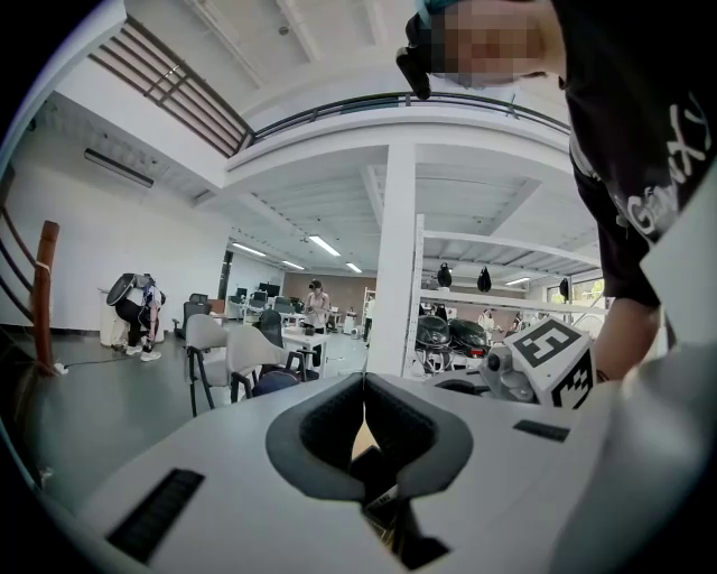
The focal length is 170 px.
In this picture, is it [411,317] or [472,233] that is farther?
[472,233]

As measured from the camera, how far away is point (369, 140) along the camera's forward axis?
4.066ft

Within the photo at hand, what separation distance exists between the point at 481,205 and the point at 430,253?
58.07 inches

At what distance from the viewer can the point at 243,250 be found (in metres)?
4.28

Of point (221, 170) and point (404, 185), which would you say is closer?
point (404, 185)

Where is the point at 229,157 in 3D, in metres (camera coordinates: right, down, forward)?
(-2.019, -2.013, 1.810)

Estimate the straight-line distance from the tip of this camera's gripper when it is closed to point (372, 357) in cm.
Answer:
107.1

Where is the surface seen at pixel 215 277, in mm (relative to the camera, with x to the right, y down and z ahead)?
(-3065, -234, 2932)

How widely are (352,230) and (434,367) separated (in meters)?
3.21

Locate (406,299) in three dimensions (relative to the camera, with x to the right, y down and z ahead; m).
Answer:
(0.298, 0.075, 1.087)

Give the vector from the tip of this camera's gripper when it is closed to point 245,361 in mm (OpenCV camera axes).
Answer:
(-732, 408, 790)

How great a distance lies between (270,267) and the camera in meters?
4.79

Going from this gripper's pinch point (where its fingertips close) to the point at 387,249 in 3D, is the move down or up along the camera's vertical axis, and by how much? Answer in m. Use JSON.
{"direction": "up", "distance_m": 0.320}

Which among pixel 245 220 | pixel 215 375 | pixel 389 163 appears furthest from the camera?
pixel 245 220

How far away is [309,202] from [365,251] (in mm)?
2030

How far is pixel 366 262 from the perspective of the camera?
14.364ft

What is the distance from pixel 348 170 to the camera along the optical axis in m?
1.85

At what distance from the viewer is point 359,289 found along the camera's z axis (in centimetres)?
449.3

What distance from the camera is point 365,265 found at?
14.402 feet

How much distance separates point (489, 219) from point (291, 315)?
4.79 m

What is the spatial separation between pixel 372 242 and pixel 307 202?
1.93 m

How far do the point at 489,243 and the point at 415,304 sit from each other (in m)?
0.74

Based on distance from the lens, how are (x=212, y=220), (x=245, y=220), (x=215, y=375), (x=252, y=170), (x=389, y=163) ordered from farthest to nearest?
(x=245, y=220) → (x=212, y=220) → (x=252, y=170) → (x=389, y=163) → (x=215, y=375)

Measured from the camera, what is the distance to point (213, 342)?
106.9 cm

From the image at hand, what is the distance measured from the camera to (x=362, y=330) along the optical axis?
4.45m

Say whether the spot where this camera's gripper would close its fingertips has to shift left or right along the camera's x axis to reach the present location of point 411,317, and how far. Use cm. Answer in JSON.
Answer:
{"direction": "right", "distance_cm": 33.4}
